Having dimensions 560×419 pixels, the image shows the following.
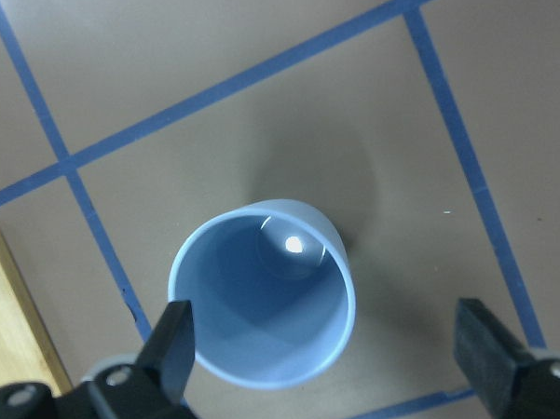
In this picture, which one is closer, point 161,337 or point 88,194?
point 161,337

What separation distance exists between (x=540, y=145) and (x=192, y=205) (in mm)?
211

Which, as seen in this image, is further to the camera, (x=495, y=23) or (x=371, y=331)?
(x=371, y=331)

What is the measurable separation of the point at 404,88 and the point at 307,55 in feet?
0.196

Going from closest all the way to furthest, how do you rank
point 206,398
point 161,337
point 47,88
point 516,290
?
point 161,337 → point 516,290 → point 47,88 → point 206,398

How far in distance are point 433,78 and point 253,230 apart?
0.139m

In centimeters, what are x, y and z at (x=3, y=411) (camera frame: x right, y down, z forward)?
(-5.6, 4.1, 9.0)

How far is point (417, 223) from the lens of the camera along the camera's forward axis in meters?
0.262

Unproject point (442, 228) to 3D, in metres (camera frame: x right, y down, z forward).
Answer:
(0.097, 0.011, 0.260)

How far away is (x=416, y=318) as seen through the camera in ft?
0.894

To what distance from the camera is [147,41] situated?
268mm

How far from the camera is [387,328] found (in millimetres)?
277

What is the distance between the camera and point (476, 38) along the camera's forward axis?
0.782 feet

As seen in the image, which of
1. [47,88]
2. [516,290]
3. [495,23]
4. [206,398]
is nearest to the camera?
[495,23]

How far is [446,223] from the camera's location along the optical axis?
259mm

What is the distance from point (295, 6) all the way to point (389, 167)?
10.8 cm

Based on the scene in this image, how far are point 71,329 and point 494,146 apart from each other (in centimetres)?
30.4

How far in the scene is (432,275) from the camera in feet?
0.872

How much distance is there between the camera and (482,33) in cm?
23.7

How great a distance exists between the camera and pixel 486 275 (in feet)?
0.855

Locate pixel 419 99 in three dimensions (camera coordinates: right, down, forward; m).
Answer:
(0.081, -0.064, 0.249)

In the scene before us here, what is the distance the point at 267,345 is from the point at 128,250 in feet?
0.433

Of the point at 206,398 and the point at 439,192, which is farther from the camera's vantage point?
the point at 206,398
